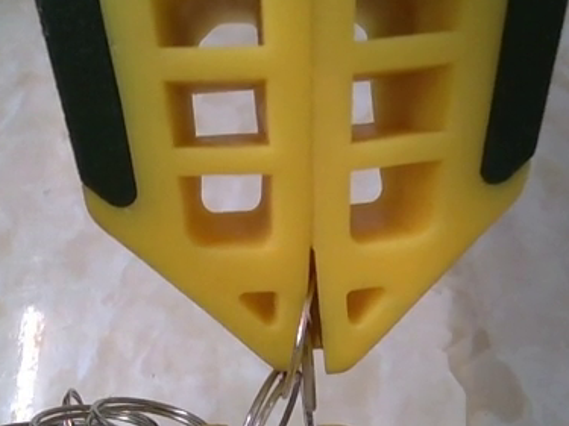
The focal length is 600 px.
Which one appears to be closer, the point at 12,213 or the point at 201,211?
the point at 201,211

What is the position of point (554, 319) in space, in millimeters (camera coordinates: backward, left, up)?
(-261, -118, -46)

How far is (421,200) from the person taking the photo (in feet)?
0.24

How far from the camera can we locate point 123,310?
0.850 feet

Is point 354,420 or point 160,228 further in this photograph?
point 354,420

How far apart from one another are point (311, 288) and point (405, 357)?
0.19m

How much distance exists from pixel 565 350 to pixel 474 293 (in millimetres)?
44

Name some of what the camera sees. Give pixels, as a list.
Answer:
- keyring [269, 408]

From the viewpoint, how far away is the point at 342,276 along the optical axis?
0.07 m

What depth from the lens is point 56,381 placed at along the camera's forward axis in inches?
9.51

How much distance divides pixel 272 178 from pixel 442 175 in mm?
19

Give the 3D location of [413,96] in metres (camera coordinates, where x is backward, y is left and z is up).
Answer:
(-0.069, -0.015, 0.013)

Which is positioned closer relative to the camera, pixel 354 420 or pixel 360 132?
pixel 360 132

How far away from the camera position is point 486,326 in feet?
0.85

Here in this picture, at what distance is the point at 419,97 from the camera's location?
0.07m

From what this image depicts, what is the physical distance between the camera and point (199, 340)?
252 mm

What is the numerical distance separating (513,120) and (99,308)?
0.23 meters

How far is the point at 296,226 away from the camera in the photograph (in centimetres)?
6.9
